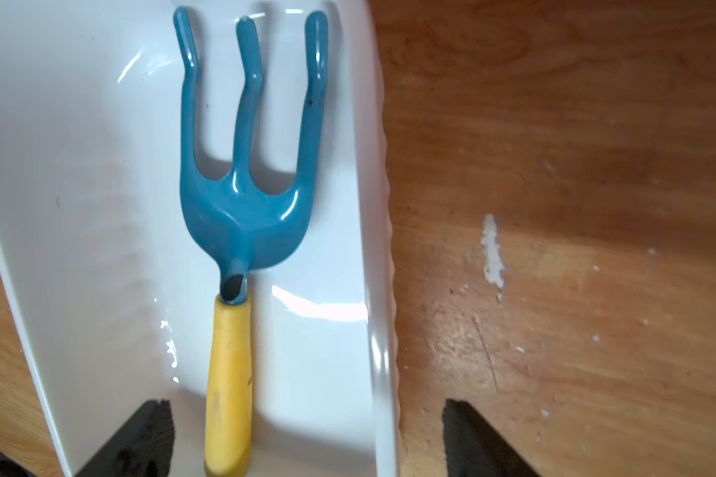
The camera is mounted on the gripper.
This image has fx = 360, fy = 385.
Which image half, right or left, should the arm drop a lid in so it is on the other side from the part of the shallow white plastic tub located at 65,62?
Right.

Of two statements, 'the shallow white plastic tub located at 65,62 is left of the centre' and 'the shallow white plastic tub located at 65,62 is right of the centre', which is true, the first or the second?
The first.

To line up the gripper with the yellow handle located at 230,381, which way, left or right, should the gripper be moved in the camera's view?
Left.

